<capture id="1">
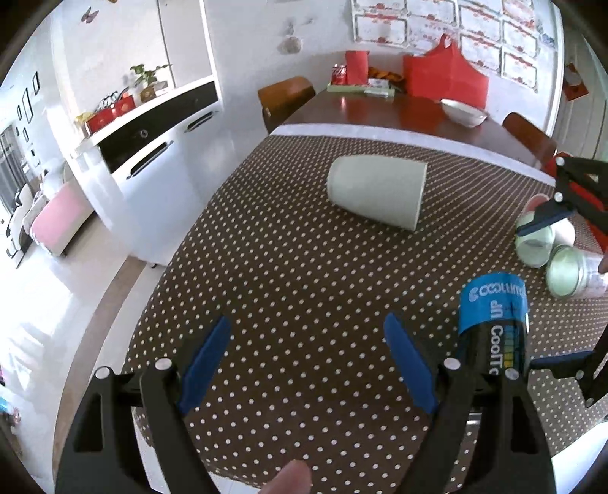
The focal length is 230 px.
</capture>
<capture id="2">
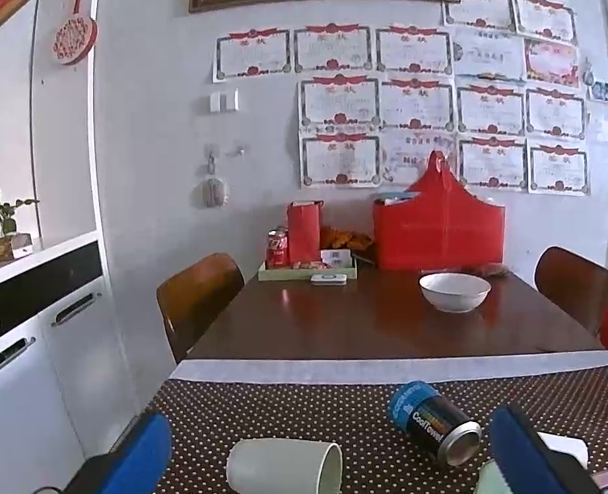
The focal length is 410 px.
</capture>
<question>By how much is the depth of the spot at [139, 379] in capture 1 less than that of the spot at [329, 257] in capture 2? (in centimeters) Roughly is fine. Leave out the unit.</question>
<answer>126</answer>
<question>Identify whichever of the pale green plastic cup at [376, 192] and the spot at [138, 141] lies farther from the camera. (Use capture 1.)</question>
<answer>spot at [138, 141]</answer>
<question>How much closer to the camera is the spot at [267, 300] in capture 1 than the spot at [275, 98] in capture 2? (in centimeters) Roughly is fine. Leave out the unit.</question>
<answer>118</answer>
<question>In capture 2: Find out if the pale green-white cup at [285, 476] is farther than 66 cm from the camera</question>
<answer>No</answer>
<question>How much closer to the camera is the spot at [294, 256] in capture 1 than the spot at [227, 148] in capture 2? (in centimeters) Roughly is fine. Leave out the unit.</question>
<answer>120</answer>
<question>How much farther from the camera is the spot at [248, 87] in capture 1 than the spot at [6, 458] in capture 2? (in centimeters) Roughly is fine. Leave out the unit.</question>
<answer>27</answer>
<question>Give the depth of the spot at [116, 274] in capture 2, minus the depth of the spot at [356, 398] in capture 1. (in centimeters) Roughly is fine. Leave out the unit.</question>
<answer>144</answer>
